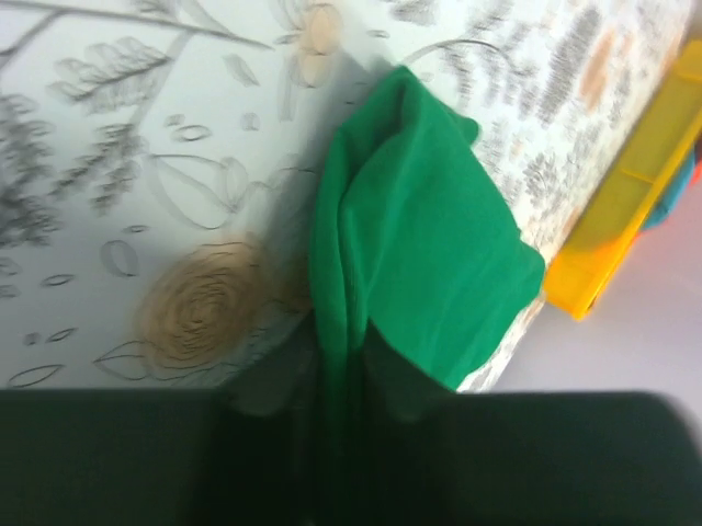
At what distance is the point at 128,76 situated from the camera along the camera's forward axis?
0.070 metres

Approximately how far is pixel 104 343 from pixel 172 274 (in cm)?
2.0

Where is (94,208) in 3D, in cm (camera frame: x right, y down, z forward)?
(-4.4, -1.0, 7.6)

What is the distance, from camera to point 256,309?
0.126 metres

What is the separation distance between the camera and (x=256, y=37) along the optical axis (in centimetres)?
8.4

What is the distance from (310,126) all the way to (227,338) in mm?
62

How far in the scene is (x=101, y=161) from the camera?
73 mm

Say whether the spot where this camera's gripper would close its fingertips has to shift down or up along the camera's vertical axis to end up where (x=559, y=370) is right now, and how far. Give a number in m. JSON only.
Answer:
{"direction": "down", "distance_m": 0.162}

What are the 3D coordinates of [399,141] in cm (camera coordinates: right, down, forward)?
(1.6, -3.4, 11.7)

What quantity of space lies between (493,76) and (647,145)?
46.4 centimetres

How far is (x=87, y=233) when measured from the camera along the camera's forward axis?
0.077m

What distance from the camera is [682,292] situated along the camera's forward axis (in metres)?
0.666

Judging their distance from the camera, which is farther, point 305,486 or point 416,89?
point 416,89

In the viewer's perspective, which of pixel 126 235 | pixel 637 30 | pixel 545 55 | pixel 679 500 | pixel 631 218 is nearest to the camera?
pixel 679 500

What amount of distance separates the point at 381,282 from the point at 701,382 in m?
0.749

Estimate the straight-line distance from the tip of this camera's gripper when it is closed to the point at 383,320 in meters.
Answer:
0.022

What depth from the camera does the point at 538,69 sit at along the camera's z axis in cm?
20.1

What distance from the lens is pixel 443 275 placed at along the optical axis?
6.99 inches

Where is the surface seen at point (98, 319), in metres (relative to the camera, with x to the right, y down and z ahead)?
(-0.050, 0.011, 0.087)

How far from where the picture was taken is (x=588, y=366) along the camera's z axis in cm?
72.0

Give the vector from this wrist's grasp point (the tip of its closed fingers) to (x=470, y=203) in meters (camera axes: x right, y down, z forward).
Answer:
(0.049, -0.042, 0.012)

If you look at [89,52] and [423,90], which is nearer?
[89,52]

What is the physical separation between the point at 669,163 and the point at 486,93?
1.477 feet

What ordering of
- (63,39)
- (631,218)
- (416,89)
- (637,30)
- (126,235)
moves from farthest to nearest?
(631,218), (637,30), (416,89), (126,235), (63,39)

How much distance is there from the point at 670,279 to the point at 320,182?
77.1 cm

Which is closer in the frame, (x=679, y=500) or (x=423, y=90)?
(x=679, y=500)

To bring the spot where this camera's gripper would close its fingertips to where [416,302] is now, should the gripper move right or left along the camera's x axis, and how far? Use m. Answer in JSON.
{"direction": "right", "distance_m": 0.031}
